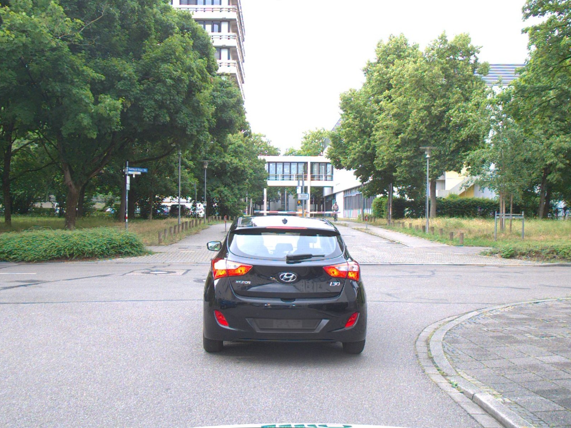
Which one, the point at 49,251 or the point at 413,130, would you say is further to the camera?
the point at 413,130

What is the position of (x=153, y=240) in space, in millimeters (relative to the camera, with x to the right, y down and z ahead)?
(-5554, 1079, 24207)

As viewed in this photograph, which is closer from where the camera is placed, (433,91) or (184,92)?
(184,92)

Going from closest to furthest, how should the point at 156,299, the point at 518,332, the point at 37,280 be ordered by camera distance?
1. the point at 518,332
2. the point at 156,299
3. the point at 37,280

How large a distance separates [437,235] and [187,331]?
2234 centimetres

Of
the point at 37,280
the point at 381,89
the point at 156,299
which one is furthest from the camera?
the point at 381,89

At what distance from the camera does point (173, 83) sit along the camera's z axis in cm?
2264

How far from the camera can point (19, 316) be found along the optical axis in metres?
8.65

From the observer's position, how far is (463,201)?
49221mm

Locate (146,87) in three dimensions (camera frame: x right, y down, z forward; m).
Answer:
(-5.49, -4.76, 22.62)

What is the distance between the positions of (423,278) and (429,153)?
24269 mm

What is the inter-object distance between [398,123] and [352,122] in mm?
5218

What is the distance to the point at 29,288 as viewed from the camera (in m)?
11.6

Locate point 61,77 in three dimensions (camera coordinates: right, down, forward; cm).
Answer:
(-818, -474, 2089)

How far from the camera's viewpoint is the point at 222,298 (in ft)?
18.8

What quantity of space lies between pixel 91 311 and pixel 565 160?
33193mm

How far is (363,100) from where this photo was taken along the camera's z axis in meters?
44.3

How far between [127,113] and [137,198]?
2939 cm

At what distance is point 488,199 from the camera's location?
49.5 m

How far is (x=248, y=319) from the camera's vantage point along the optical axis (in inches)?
227

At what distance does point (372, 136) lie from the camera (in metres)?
42.7

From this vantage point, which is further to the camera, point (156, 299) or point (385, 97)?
point (385, 97)

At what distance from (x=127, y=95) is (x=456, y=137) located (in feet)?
70.8
